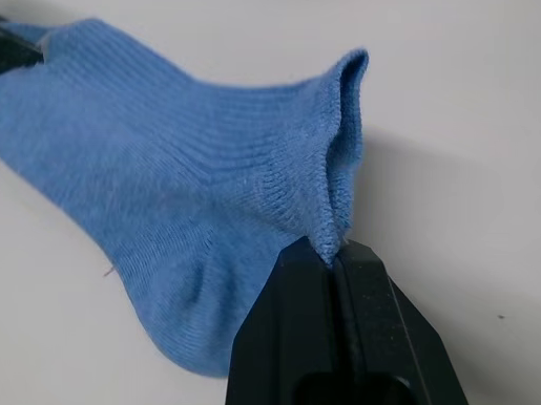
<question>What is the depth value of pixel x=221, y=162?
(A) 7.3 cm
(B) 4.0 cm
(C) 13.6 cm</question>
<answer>(C) 13.6 cm</answer>
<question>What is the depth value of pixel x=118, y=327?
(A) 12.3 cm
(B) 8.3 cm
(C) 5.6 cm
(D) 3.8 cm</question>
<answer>(A) 12.3 cm</answer>
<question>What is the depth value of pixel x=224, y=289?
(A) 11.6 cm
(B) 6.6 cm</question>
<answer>(A) 11.6 cm</answer>
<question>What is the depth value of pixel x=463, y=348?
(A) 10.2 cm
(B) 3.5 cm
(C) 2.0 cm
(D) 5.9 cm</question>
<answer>(A) 10.2 cm</answer>
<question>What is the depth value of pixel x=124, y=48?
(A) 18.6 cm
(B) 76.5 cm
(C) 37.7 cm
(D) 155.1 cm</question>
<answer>(A) 18.6 cm</answer>
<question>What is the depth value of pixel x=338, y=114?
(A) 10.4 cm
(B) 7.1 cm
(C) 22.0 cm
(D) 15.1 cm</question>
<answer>(A) 10.4 cm</answer>
